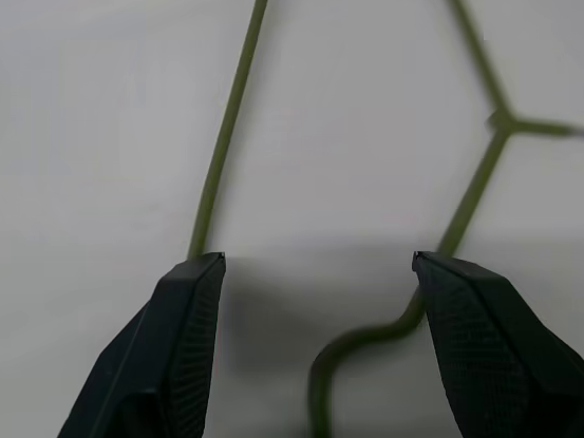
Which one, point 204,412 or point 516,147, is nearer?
point 204,412

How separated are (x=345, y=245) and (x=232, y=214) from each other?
0.032 metres

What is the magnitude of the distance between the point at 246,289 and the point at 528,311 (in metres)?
0.064

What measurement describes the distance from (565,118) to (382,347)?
0.089m

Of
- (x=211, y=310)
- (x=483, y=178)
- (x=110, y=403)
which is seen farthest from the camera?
(x=483, y=178)

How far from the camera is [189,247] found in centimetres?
11.1

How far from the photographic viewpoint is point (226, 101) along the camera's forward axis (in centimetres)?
12.6

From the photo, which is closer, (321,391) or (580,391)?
(580,391)

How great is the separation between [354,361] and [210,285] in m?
0.042

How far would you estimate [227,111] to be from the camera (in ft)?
0.411

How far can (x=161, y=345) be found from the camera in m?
0.063

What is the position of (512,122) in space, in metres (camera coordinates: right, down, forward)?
(0.066, -0.029, 0.127)

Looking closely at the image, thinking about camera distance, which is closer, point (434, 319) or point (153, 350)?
point (153, 350)

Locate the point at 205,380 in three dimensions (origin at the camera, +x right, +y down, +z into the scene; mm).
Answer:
(-16, 30, 76)

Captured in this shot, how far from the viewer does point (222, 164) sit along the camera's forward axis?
12.0 cm

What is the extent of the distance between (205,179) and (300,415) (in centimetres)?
6.6

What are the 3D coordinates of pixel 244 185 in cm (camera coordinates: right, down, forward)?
(-1.3, -1.0, 11.8)

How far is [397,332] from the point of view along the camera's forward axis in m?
0.103

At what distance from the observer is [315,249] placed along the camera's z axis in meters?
0.112

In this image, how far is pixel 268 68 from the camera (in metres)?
0.132

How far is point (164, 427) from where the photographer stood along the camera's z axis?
6.0 cm

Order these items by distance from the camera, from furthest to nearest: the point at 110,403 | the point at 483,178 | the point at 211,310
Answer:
1. the point at 483,178
2. the point at 211,310
3. the point at 110,403
